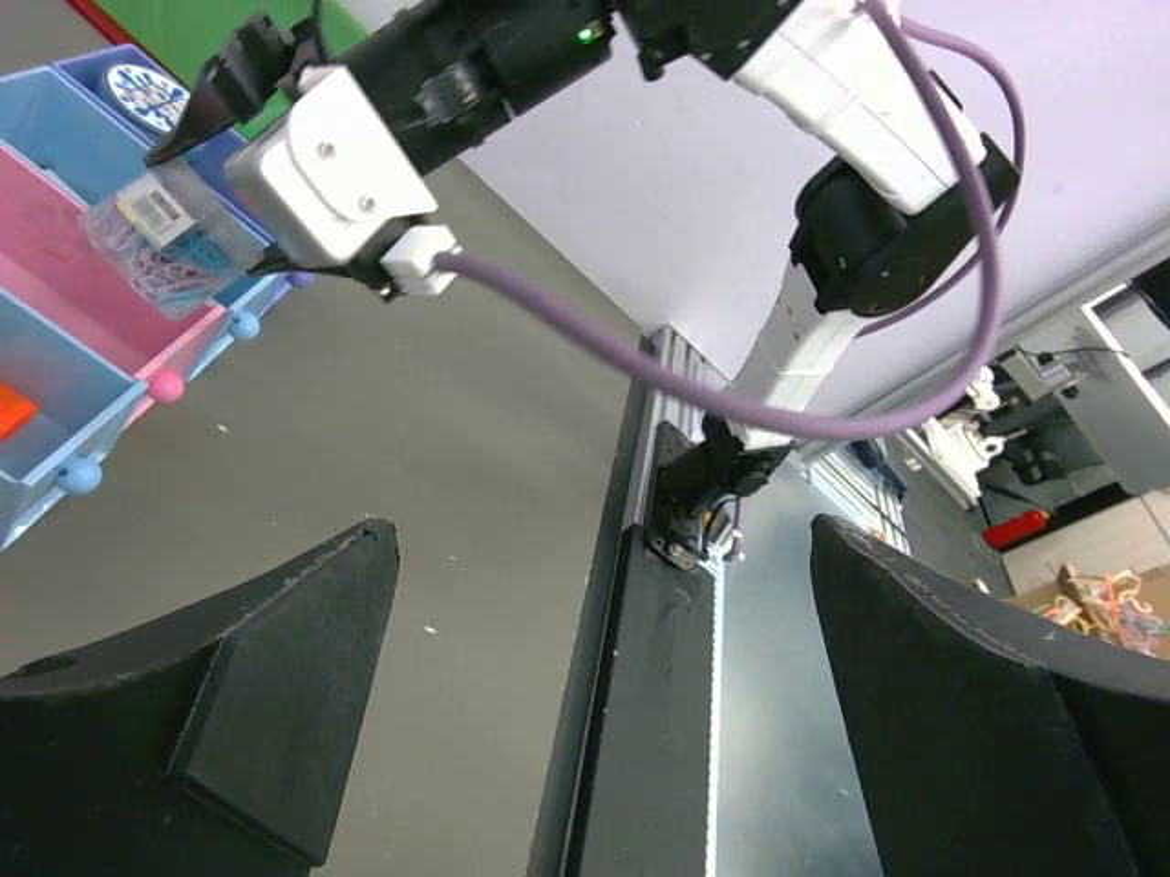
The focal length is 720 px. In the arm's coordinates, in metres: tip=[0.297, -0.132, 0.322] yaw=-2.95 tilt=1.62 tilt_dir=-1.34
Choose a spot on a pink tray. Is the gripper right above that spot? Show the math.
Pink tray: pixel (50, 265)
Where the gripper would land: (178, 840)
Gap right in the image ≈ -0.183 m
Gap up in the image ≈ 0.256 m
Image right, in the arm's axes = (cos(yaw), sin(yaw)) = (cos(-2.95), sin(-2.95)) = (-0.982, -0.190)
Image up, in the arm's axes = (-sin(yaw), cos(yaw)) = (0.190, -0.982)
Move = gap right × image right + gap up × image up = -0.183 × (-0.982, -0.190) + 0.256 × (0.190, -0.982) = (0.228, -0.217) m
New position = tip + move = (0.297, -0.132) + (0.228, -0.217) = (0.525, -0.349) m
Length of the move = √(0.228² + (-0.217)²) = 0.315 m
Lined up (within 0.02 m)? 0.315 ≥ 0.02, so no
